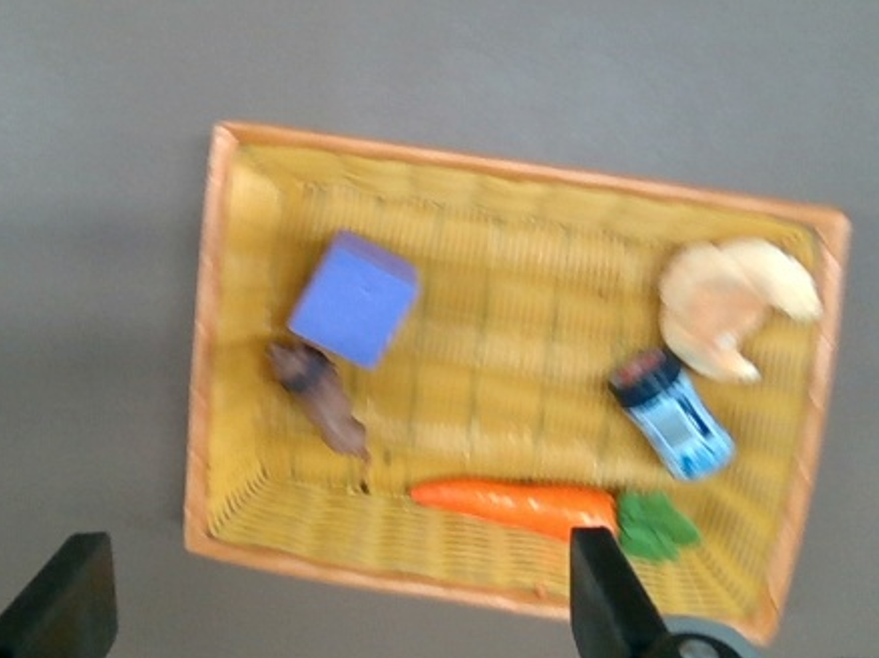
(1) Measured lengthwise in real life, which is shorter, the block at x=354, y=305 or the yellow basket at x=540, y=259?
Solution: block
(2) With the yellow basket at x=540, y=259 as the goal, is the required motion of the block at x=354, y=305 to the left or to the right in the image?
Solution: right
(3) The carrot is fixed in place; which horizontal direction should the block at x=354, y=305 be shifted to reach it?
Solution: right
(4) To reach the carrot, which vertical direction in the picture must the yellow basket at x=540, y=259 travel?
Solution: down
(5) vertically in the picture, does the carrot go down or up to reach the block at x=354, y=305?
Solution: up
